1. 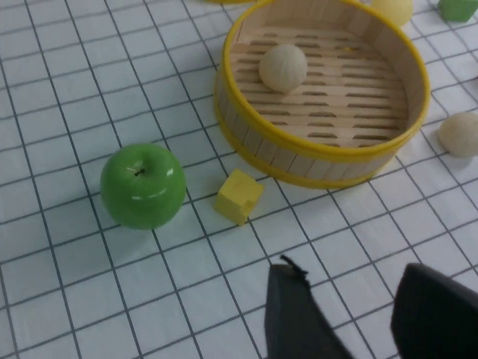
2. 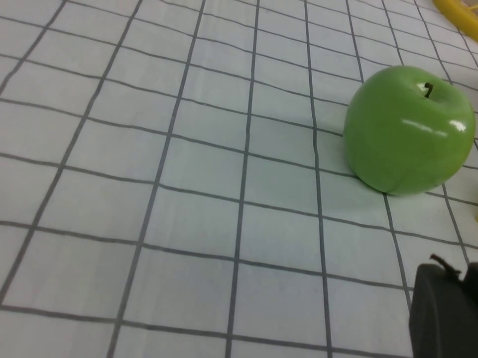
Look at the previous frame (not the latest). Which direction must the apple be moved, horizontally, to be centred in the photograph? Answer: right
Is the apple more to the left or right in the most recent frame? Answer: right
